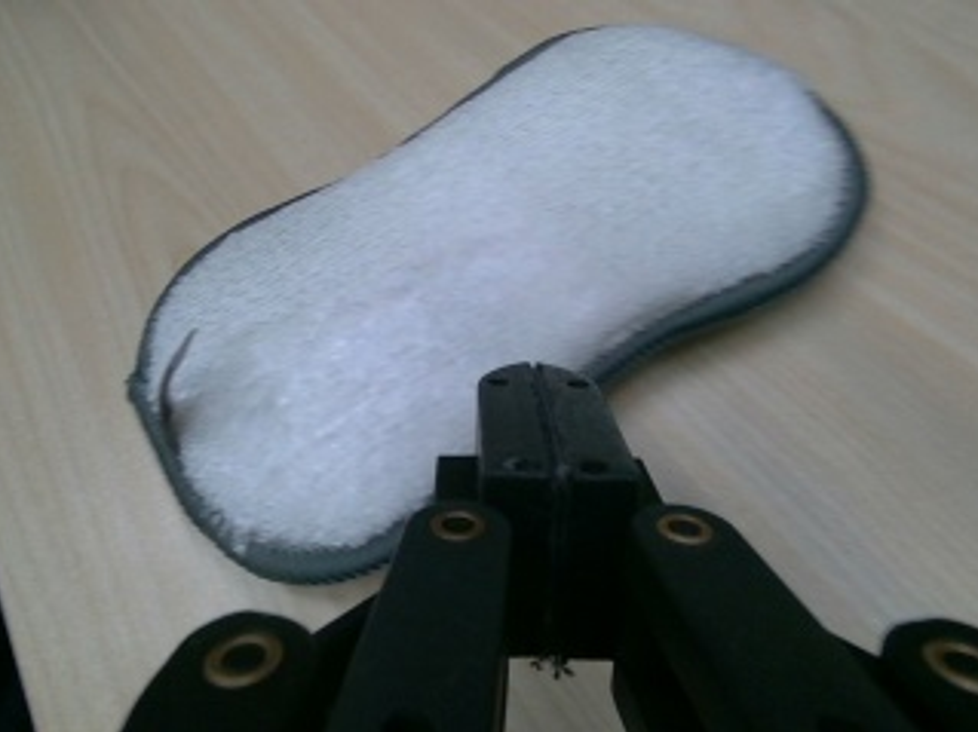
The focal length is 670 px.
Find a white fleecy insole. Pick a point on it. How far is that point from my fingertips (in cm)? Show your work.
Where the fingertips would meet: pixel (517, 406), depth ≈ 11.2 cm
White fleecy insole: pixel (620, 197), depth ≈ 14.8 cm
Forward = object depth − fingertip depth = 14.8 − 11.2 = 3.6 cm
Right of the fingertips ≈ 2.6 cm
Down from the fingertips ≈ -4.4 cm
Total distance = √(forward² + right² + down²) = √(3.6² + 2.6² + (-4.4)²) = 6.3 cm
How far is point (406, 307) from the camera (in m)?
0.145
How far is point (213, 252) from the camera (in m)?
0.164
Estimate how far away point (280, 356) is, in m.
0.143
